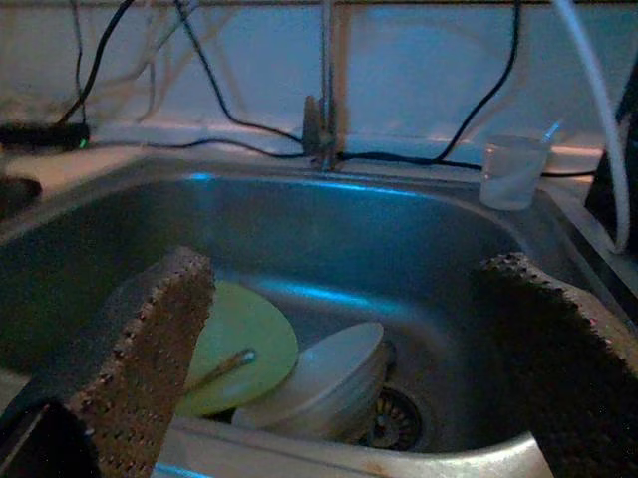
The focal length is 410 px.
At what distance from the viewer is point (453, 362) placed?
0.440 meters

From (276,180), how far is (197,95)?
0.196 meters

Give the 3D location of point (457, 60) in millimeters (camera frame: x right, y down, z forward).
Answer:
(164, -208, 476)

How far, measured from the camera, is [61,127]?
24.43 inches

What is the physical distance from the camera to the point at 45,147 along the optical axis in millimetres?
614

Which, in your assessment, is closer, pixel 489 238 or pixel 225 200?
pixel 489 238

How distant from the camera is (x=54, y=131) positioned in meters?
0.615

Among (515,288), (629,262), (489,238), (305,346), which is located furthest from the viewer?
(305,346)

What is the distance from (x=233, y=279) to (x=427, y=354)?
0.909ft

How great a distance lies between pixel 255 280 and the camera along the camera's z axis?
56.2cm

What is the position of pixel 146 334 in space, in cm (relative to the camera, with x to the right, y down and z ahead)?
(-2.9, 1.7, 6.7)

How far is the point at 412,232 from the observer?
0.474 metres

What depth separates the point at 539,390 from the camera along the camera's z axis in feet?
0.253

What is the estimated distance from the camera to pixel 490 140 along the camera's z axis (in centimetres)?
43.2

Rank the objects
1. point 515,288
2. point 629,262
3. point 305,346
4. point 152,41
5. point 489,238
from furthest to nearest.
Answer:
point 152,41
point 305,346
point 489,238
point 629,262
point 515,288

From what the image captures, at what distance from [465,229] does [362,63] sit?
0.810 ft

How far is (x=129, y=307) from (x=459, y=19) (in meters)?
0.501

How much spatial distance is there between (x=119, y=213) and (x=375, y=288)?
33.1cm

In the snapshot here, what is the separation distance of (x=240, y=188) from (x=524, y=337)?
0.468 meters

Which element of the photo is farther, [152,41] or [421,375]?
[152,41]

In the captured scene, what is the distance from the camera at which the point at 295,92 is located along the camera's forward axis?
0.541 metres

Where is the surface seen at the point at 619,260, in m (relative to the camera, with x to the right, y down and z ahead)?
(0.250, 0.022, 0.332)

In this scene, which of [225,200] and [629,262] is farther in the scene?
[225,200]
